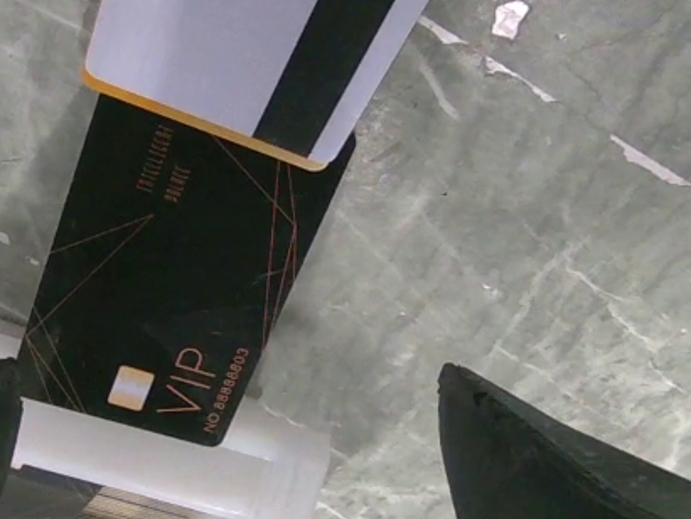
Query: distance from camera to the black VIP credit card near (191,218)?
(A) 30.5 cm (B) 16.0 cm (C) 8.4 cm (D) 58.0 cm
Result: B
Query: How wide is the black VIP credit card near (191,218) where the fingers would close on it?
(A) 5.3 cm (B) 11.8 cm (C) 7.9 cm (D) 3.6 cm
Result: A
